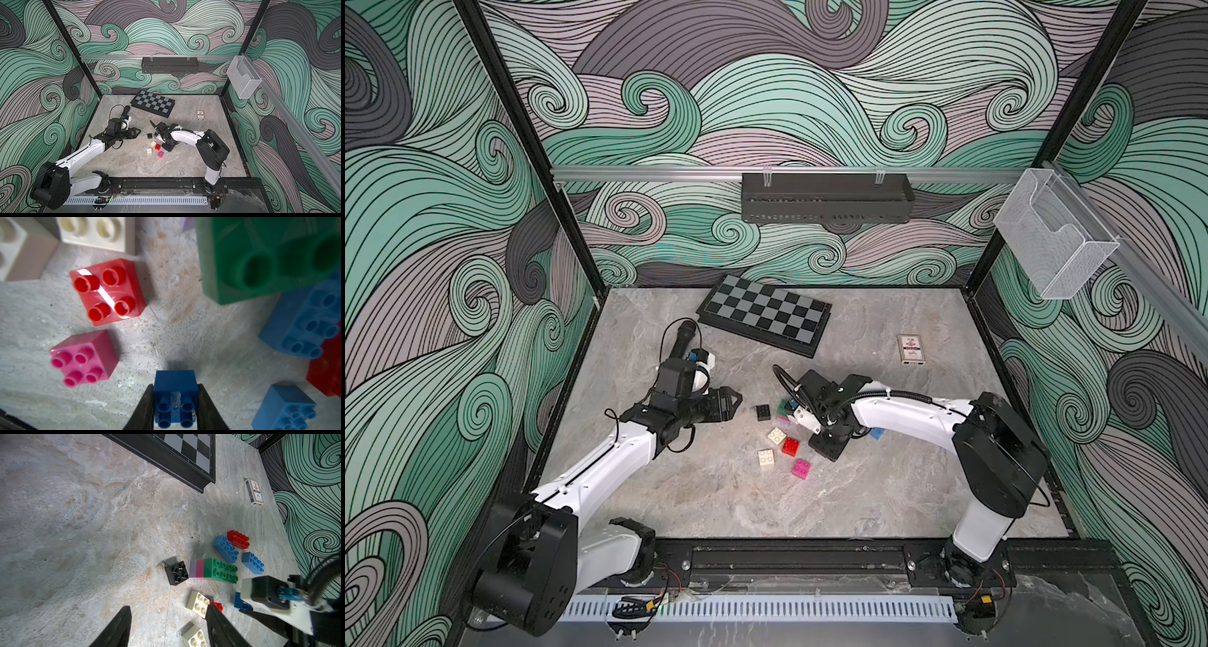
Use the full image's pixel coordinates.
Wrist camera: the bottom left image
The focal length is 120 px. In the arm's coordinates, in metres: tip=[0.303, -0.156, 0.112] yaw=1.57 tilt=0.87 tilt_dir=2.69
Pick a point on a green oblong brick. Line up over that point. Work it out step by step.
Green oblong brick: pixel (220, 570)
Spot straight below the gripper: (137, 596)
Gap right in the picture ≈ 0.128 m
Gap up in the picture ≈ 0.037 m
Picture right, in the arm's axes = (cos(yaw), sin(yaw)) = (cos(1.57), sin(1.57)) = (0.001, 1.000)
Picture up, in the arm's axes = (-sin(yaw), cos(yaw)) = (-1.000, 0.001)
Move = gap right * picture right + gap up * picture up = 0.128 * (0.001, 1.000) + 0.037 * (-1.000, 0.001) = (-0.037, 0.128) m
New position = tip + move = (0.303, -0.156) + (-0.037, 0.128) = (0.266, -0.028) m
Distance to move = sqrt((-0.037)^2 + 0.128^2) = 0.133 m
Lined up already (within 0.02 m)? 0.133 >= 0.02, so no
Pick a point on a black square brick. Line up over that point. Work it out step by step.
Black square brick: pixel (177, 573)
Spot straight below the gripper: (137, 596)
Gap right in the picture ≈ 0.063 m
Gap up in the picture ≈ 0.033 m
Picture right, in the arm's axes = (cos(yaw), sin(yaw)) = (cos(1.57), sin(1.57)) = (0.001, 1.000)
Picture up, in the arm's axes = (-sin(yaw), cos(yaw)) = (-1.000, 0.001)
Move = gap right * picture right + gap up * picture up = 0.063 * (0.001, 1.000) + 0.033 * (-1.000, 0.001) = (-0.033, 0.063) m
New position = tip + move = (0.303, -0.156) + (-0.033, 0.063) = (0.270, -0.093) m
Distance to move = sqrt((-0.033)^2 + 0.063^2) = 0.071 m
Lined up already (within 0.02 m)? 0.071 >= 0.02, so no
